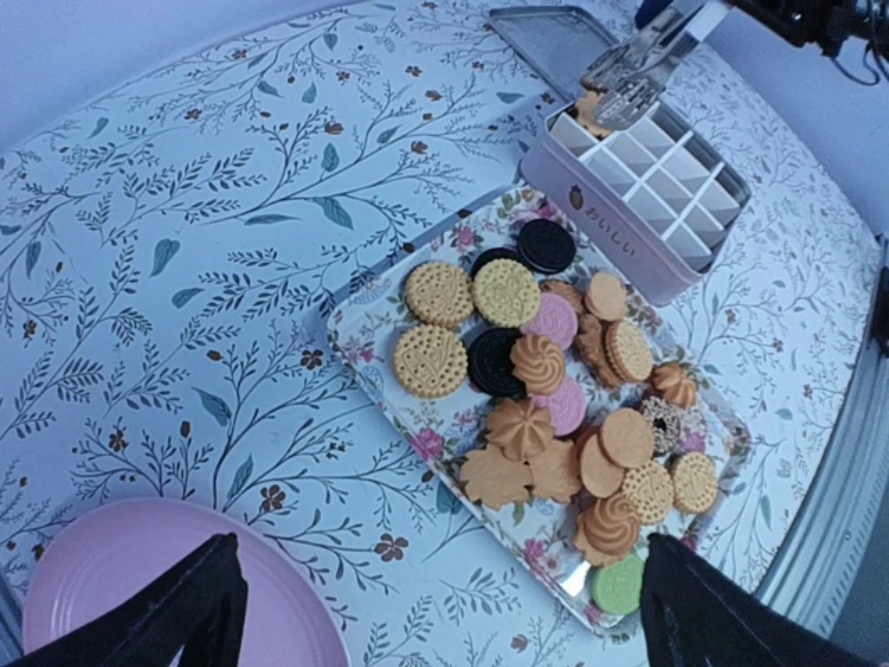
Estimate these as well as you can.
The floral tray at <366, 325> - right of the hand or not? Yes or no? No
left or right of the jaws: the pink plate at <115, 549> Left
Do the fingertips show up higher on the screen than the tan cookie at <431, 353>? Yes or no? No
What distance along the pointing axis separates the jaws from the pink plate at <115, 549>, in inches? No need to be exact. 3in
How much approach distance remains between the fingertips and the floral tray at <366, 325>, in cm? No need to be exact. 21cm
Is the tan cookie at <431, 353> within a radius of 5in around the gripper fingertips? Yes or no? No
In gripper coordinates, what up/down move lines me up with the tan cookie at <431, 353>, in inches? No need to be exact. 2in down
